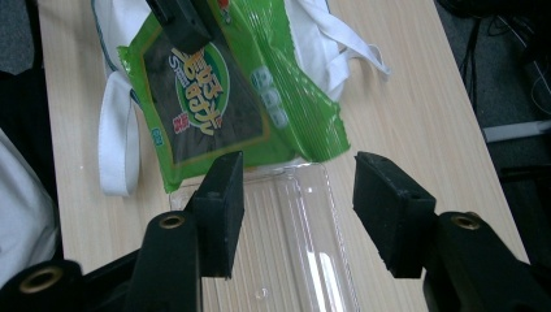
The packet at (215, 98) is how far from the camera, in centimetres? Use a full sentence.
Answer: From the viewpoint of this photo, the packet at (215, 98) is 15.6 centimetres away.
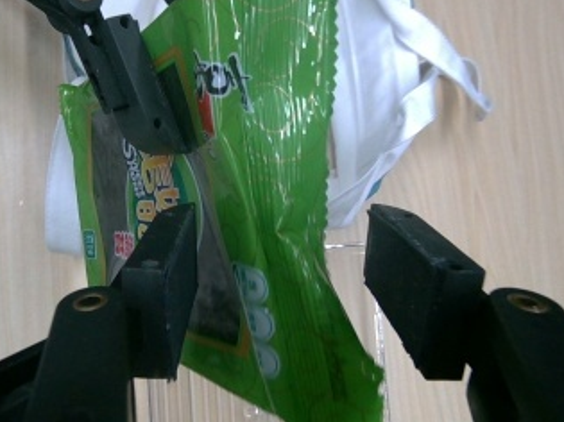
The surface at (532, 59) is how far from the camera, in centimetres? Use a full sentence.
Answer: From the viewpoint of this photo, the surface at (532, 59) is 43.1 centimetres away.
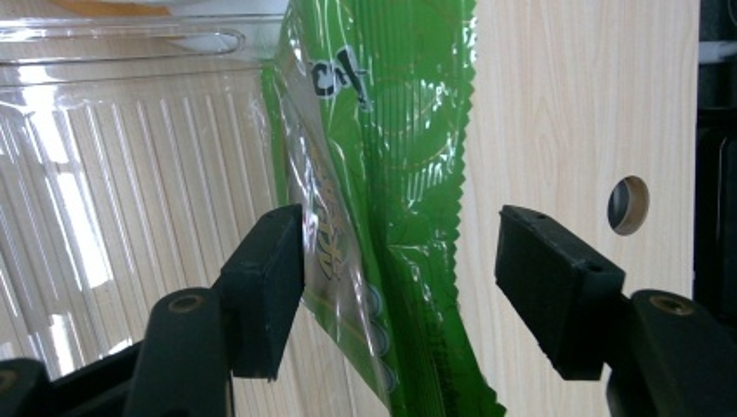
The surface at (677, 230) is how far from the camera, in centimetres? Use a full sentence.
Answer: From the viewpoint of this photo, the surface at (677, 230) is 33.2 centimetres away.
